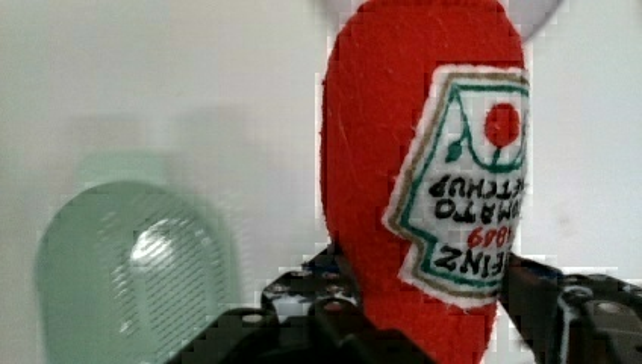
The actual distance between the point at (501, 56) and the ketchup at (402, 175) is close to 0.039 m.
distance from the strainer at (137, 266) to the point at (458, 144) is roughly 0.361 m
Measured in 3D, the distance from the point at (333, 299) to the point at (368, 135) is 0.042 m.
